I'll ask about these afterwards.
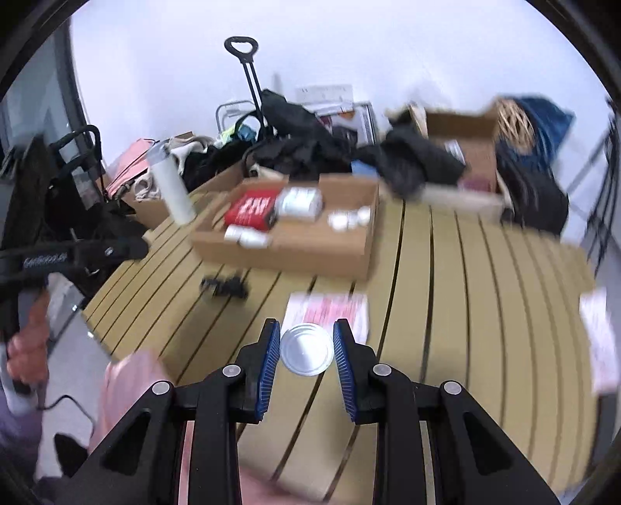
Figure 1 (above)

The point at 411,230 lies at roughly 41.4 centimeters from the camera.
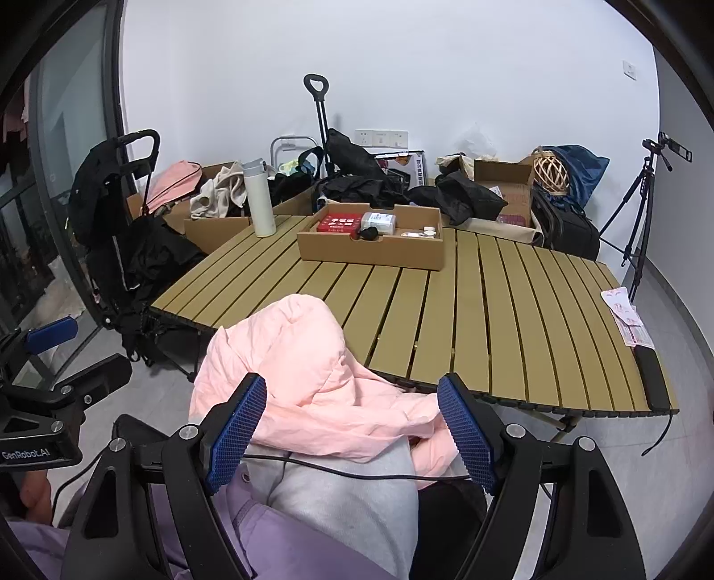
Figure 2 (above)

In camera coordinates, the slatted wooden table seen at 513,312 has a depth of 44.2 centimeters.
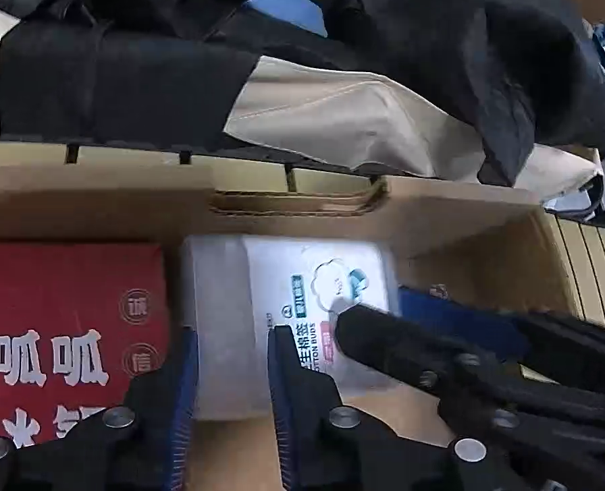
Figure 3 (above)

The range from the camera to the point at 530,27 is 22.4 centimeters.
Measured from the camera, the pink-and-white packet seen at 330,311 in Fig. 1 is 29.8 centimeters away.
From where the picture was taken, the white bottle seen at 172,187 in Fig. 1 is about 49.7 centimeters away.
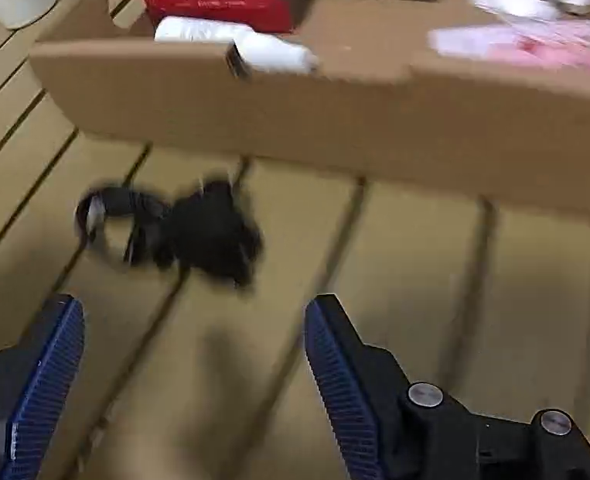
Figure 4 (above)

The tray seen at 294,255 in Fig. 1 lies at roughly 33.8 centimeters from the camera.
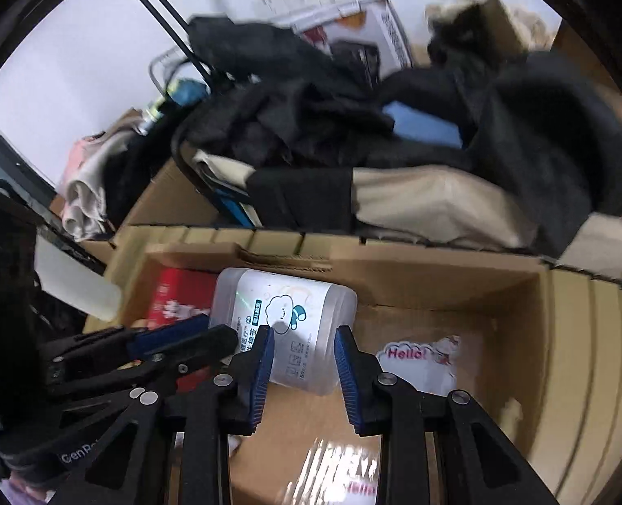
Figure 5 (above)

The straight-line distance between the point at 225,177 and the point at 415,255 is 33.5 centimeters.
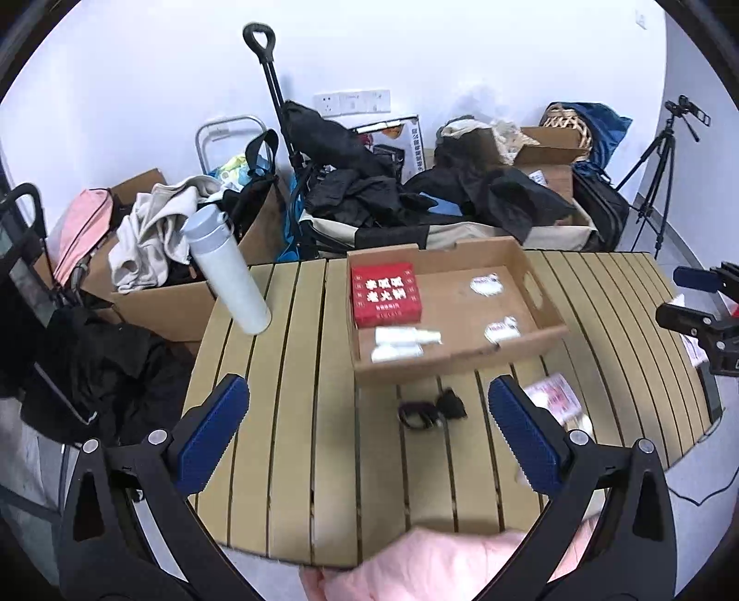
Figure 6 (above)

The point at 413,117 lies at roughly 75.3 centimeters from the camera.
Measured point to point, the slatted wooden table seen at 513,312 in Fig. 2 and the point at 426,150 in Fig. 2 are 95.7 centimeters apart.
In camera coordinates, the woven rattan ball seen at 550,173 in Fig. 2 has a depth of 81.0 centimeters.
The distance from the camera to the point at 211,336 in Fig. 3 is 12.1 centimeters.
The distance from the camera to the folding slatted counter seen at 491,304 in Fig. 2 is 46.6 centimeters.
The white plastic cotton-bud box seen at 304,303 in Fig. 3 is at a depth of 14.0 centimeters.
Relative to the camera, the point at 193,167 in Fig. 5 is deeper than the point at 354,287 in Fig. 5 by 23.3 centimeters.
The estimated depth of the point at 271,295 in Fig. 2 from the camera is 52.4 centimeters.
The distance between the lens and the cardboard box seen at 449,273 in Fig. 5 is 11.7 centimeters.
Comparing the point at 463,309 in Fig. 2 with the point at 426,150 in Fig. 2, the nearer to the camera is the point at 463,309 in Fig. 2.
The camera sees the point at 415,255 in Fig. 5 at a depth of 12.0 centimeters.
